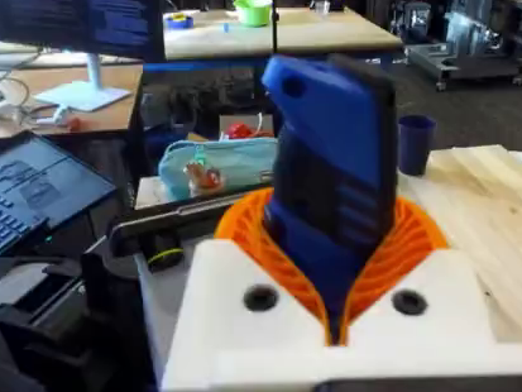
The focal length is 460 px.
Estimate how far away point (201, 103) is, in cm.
298.6
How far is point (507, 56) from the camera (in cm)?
469.4
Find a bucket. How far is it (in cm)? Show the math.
Location: (254, 6)
Opposite edges: (236, 10), (271, 10)
Span in pixels = 271 - 236 = 35 px
True span ≈ 19.0 cm
Distance from the camera = focal length * true span / span in pixels = 460 * 19.0 / 35 = 249.7 cm
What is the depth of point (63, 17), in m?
1.34
